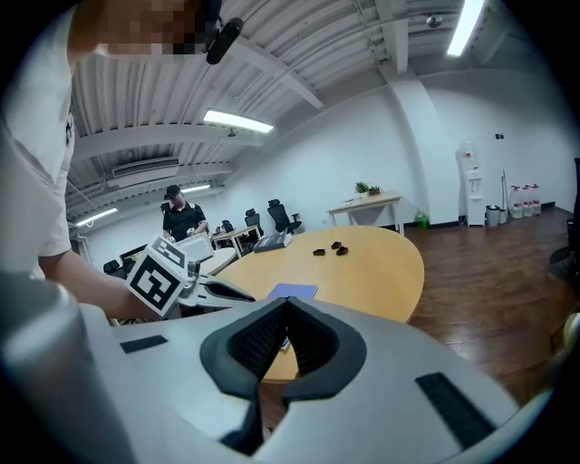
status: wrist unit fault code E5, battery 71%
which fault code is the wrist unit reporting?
The wrist unit is reporting fault code E5.
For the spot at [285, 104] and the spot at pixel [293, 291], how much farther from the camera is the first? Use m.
1.84 m
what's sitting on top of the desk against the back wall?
small green potted plants
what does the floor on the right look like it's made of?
It looks like dark brown wood planks.
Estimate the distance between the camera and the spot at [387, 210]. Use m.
2.26 m
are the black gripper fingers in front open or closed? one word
Closed
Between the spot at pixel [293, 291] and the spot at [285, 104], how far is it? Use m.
3.36 m
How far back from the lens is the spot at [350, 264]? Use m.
0.46 m
